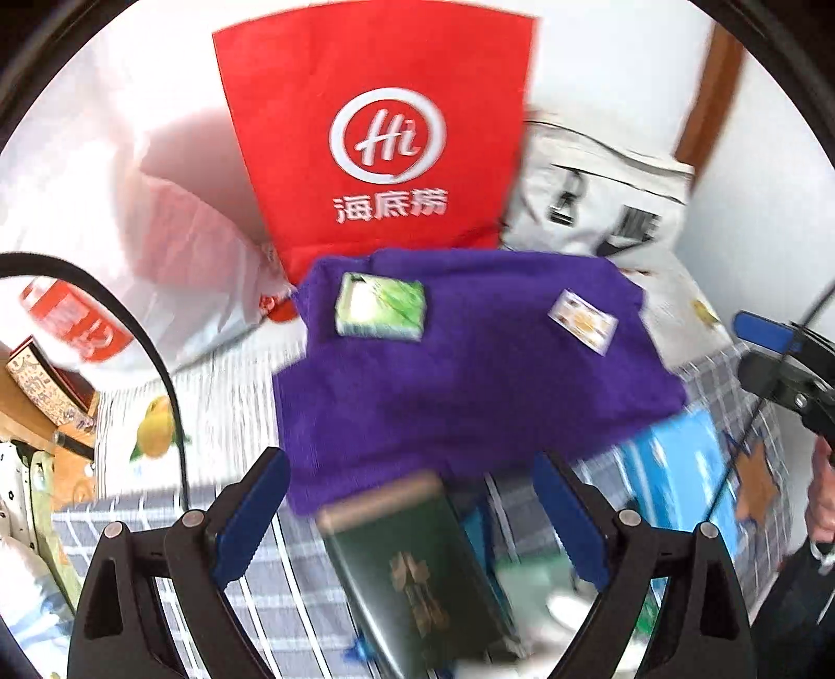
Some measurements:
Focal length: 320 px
Prompt: Would placing the green tissue pack require more free space than placing the purple towel at x=497, y=385?
Response: No

Prompt: Would the purple towel at x=497, y=385 fit inside a box that only just holds the green tissue pack?
Response: No

